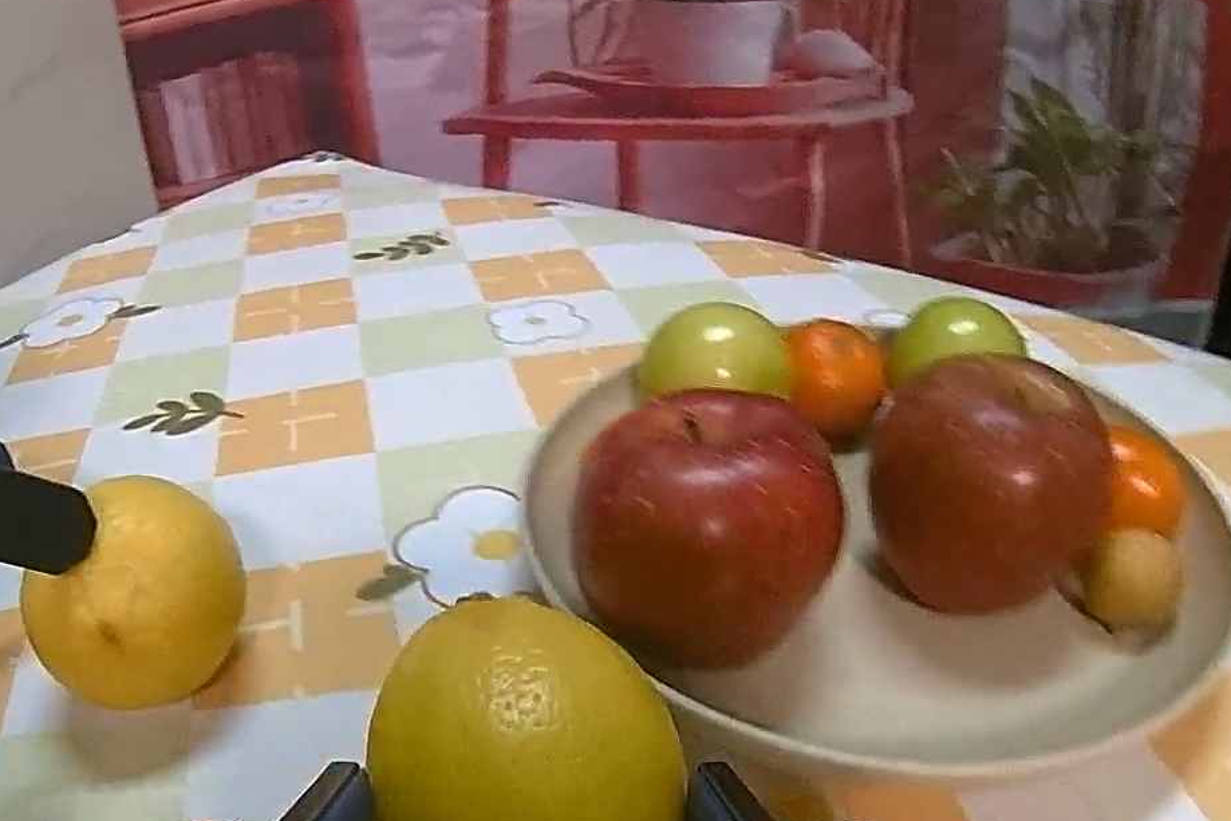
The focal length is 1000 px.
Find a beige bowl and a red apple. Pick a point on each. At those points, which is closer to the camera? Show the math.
Beige bowl: at (878, 683), depth: about 22.5 cm
Red apple: at (706, 496), depth: about 19.6 cm
Compare the depths: 19.6 < 22.5
Closer: red apple
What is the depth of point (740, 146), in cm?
89.0
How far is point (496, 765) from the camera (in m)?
0.131
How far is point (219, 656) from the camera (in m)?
0.229
